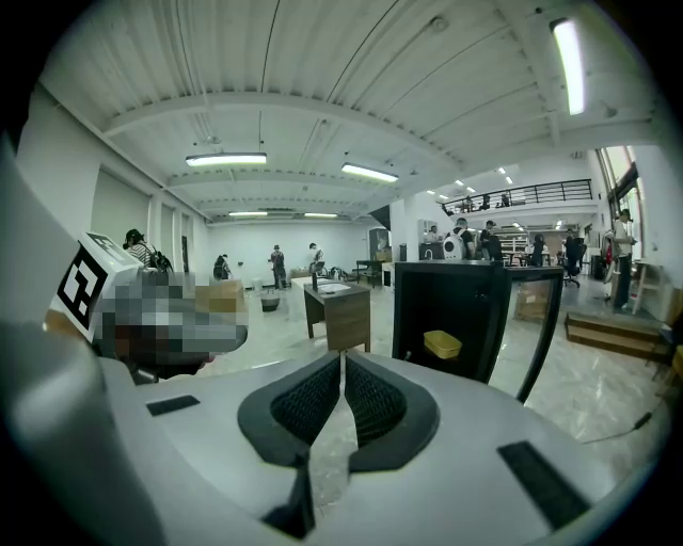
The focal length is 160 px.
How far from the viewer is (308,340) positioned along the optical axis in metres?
2.018

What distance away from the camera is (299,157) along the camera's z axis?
8.076 ft

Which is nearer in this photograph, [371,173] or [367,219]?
[371,173]

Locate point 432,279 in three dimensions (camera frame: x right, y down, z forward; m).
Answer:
(0.375, 0.032, 0.626)

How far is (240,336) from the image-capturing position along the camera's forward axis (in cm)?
14.3

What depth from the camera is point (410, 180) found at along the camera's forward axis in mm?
3528

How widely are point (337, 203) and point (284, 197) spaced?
1728 mm

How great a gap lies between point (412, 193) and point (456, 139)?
1.937m

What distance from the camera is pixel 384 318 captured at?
258.1cm

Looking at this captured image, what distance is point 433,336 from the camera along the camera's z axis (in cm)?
64.9

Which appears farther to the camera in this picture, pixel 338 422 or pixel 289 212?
pixel 289 212

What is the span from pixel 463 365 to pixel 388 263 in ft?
12.517

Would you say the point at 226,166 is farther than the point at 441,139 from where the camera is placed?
Yes

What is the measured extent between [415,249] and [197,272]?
249.95 inches

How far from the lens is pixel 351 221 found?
584.6 centimetres

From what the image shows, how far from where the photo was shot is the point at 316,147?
7.302ft

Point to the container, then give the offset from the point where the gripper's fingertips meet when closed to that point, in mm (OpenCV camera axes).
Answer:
[441, 343], offset (417, 247, 476)

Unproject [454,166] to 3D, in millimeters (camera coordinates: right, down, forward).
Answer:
(2107, -2012, 2387)
